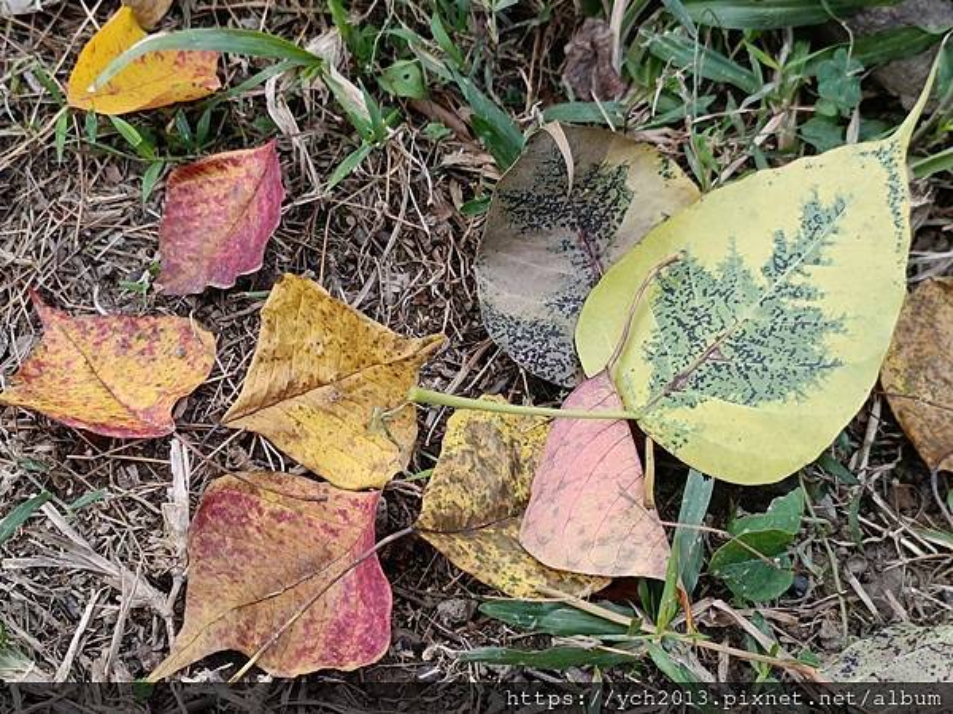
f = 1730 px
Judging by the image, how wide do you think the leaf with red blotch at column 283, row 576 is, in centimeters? Somewhere near 5.6 centimeters.
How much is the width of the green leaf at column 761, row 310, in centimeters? My estimate is 7.5 centimeters.
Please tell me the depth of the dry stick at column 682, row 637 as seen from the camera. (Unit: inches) About 19.0 inches.
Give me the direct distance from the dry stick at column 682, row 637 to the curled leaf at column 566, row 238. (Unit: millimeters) Close to 122 millimeters.
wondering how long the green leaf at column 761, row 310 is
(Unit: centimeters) 12.9 centimeters, roughly.
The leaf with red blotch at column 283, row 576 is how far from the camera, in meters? Around 0.482 meters.
